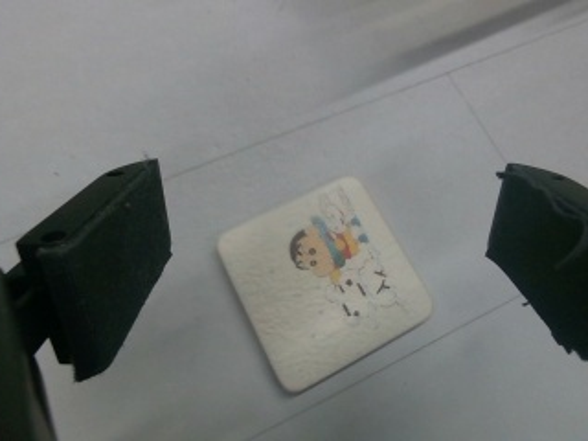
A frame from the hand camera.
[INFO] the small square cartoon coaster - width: 0.057 metres
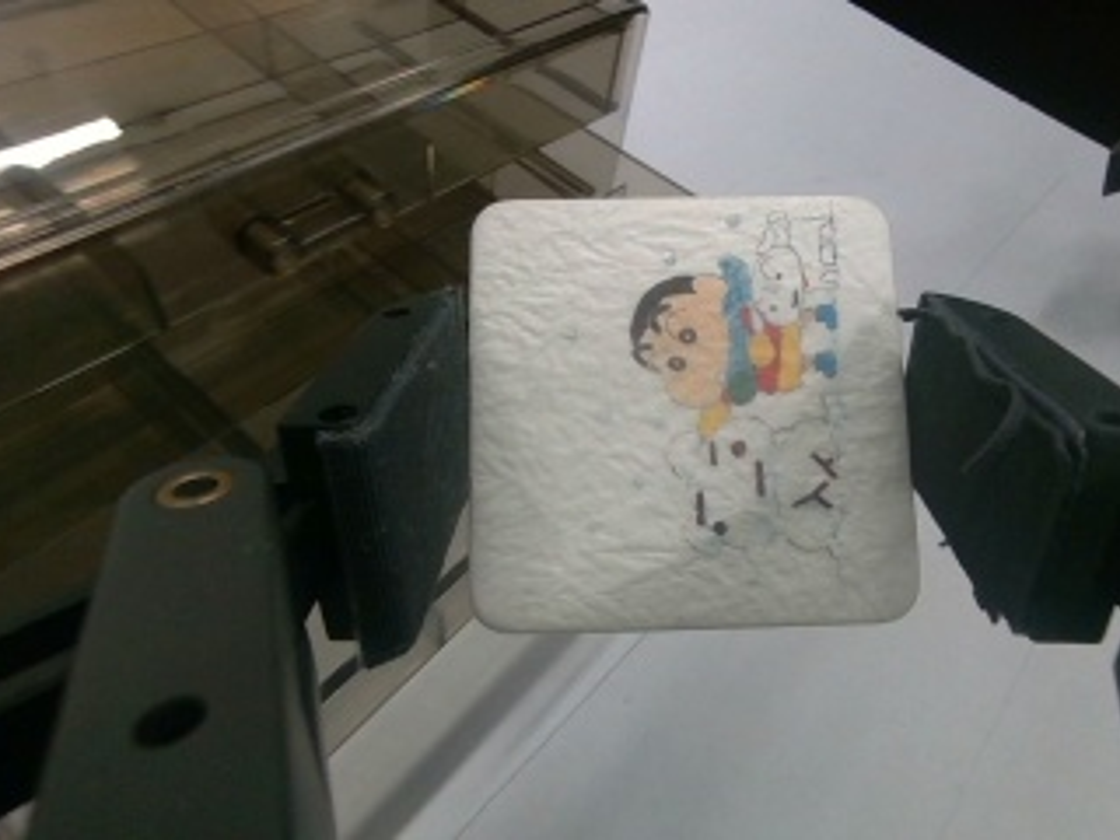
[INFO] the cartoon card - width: 0.061 metres
